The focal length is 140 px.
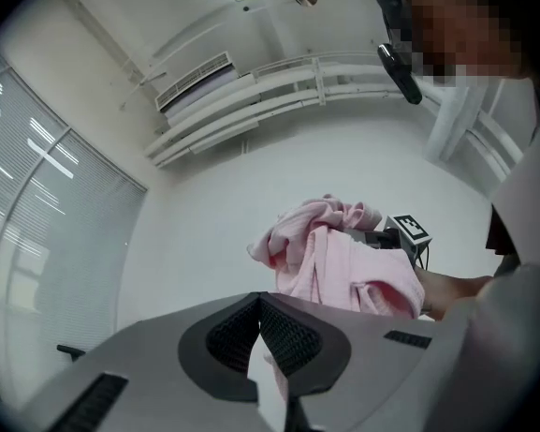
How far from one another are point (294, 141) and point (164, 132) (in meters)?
1.836

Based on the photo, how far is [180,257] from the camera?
0.991 m

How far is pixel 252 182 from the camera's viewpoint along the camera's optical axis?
3.719 ft

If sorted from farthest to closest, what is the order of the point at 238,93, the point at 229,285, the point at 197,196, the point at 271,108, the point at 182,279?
the point at 197,196
the point at 271,108
the point at 238,93
the point at 182,279
the point at 229,285

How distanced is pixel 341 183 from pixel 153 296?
5.712 ft

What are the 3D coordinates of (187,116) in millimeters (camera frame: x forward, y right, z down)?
(1129, -803, -1016)

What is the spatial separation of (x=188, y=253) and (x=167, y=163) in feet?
4.044

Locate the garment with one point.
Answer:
(342, 263)

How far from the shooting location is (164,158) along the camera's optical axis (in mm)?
1383

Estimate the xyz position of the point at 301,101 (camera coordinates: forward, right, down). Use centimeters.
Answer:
(107.0, 29.7, -101.6)

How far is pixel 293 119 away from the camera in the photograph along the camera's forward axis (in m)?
1.472

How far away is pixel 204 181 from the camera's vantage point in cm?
139.3

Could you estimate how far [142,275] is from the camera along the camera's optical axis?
1021 millimetres

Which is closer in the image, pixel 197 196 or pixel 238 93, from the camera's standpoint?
pixel 238 93

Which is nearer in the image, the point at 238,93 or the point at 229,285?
the point at 229,285

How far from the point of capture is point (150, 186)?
1.337 m

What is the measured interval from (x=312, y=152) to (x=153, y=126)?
2119 mm

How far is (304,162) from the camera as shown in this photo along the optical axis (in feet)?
3.493
